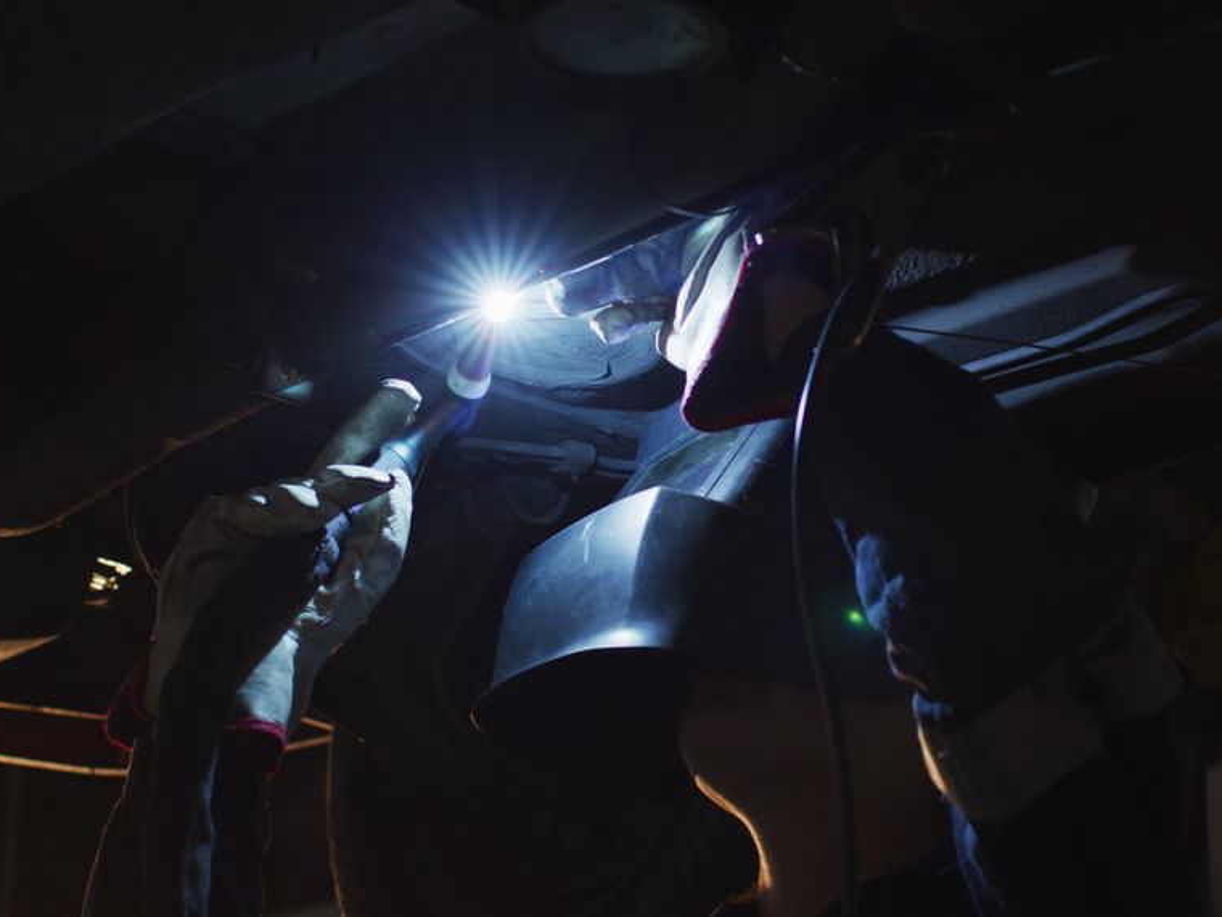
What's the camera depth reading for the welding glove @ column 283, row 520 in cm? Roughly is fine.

172 cm

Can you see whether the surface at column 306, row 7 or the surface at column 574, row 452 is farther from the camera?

the surface at column 574, row 452

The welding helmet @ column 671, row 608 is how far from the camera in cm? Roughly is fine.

165 cm

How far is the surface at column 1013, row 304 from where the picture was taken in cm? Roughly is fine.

171 cm

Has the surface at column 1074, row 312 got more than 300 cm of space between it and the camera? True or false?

false

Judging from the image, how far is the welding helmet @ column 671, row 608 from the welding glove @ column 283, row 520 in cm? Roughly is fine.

28 cm

